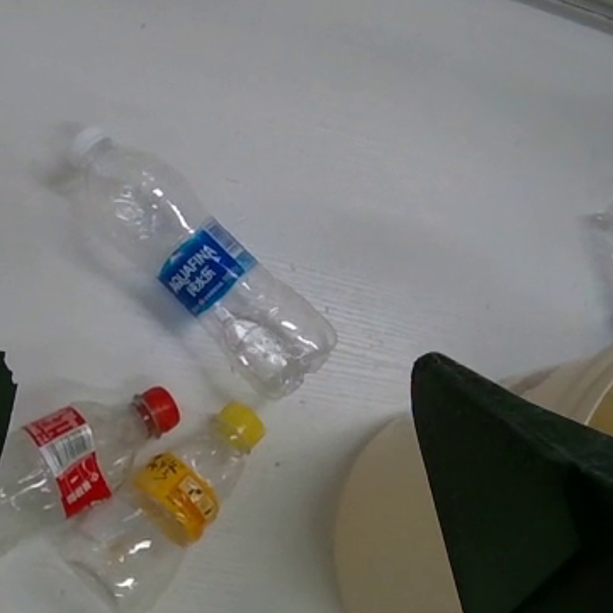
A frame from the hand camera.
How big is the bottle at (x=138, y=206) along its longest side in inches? 9
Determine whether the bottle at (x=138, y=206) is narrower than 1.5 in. No.
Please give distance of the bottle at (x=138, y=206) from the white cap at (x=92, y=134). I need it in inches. 2
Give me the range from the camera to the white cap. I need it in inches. 18
